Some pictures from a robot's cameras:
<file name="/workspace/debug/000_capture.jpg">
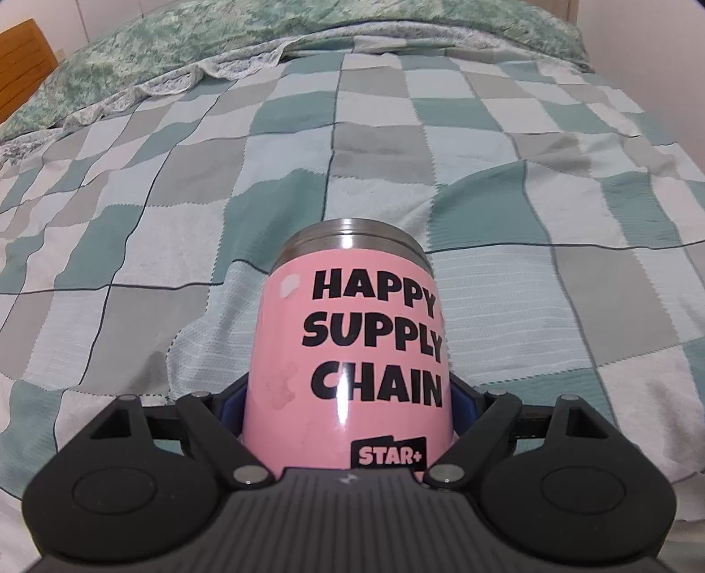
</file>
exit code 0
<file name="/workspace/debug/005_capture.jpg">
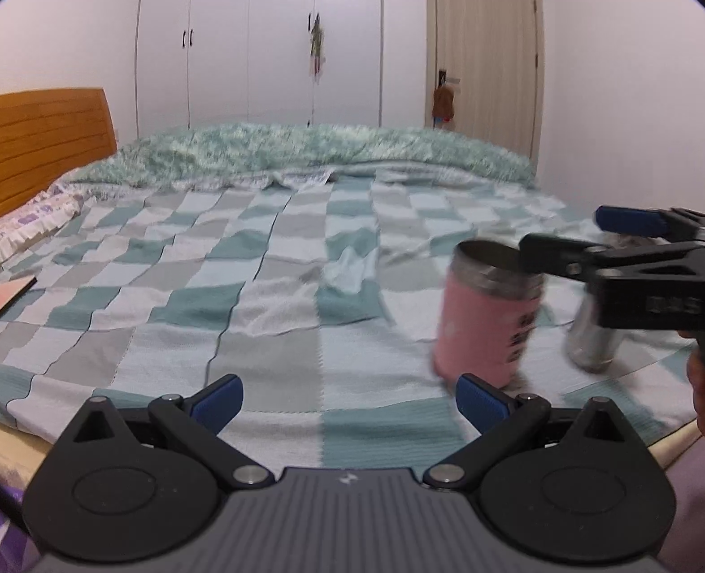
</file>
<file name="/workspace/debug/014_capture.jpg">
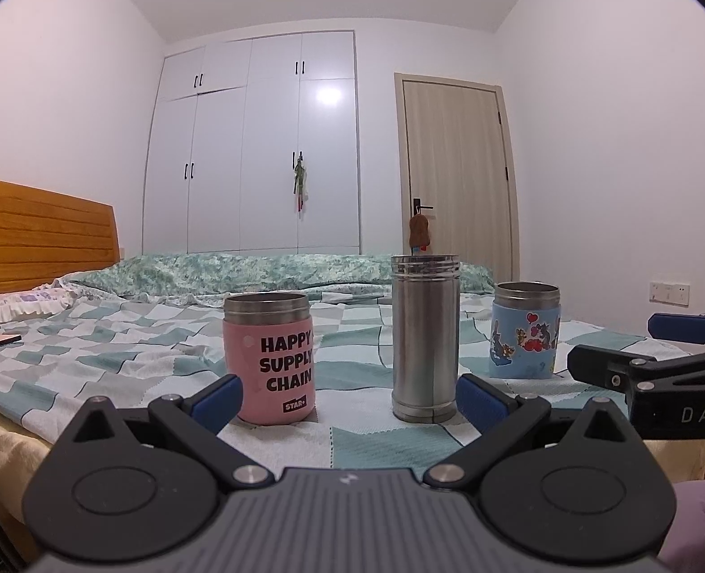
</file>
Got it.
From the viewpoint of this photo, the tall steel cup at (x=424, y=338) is twenty-eight centimetres away.
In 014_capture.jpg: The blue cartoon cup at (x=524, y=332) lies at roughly thirty-two centimetres from the camera.
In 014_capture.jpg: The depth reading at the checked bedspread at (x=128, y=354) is forty-two centimetres.
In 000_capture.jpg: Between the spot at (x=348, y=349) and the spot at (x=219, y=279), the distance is sixteen centimetres.
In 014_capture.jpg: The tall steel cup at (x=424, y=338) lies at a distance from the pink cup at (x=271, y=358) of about thirteen centimetres.
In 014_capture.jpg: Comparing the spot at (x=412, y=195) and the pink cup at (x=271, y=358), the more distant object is the spot at (x=412, y=195).
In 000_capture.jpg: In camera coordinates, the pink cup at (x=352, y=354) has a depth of eleven centimetres.
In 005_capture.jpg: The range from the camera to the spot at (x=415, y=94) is one hundred ninety-four centimetres.
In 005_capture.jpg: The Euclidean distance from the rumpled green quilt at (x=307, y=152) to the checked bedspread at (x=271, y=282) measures seventy-six centimetres.
